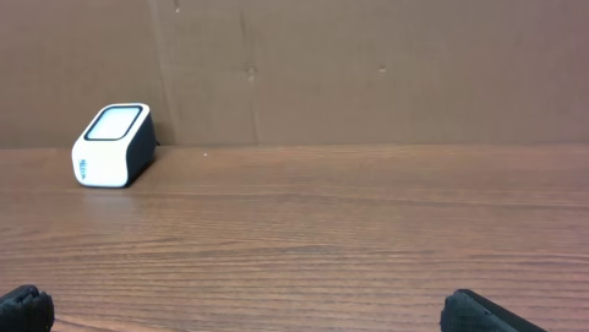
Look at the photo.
Query: Which is the far one, the surface at (514, 67) or the surface at (540, 262)? Reply in plain English.
Result: In terms of distance to the camera, between the surface at (514, 67) and the surface at (540, 262) the larger belongs to the surface at (514, 67).
Query: Which is the far one, the surface at (90, 276) or the surface at (523, 70)? Reply in plain English.
Result: In terms of distance to the camera, between the surface at (90, 276) and the surface at (523, 70) the larger belongs to the surface at (523, 70).
Query: Which is the far one, the surface at (197, 194) or the surface at (227, 143)? Reply in plain English.
Result: In terms of distance to the camera, between the surface at (197, 194) and the surface at (227, 143) the larger belongs to the surface at (227, 143).
Query: quick q: the surface at (273, 30) under 100 cm from the cam?
Result: Yes.
Query: how far away is the surface at (523, 70) from the surface at (227, 143)
Use cm. Reply in plain English.
Result: The surface at (227, 143) and the surface at (523, 70) are 44.0 cm apart.
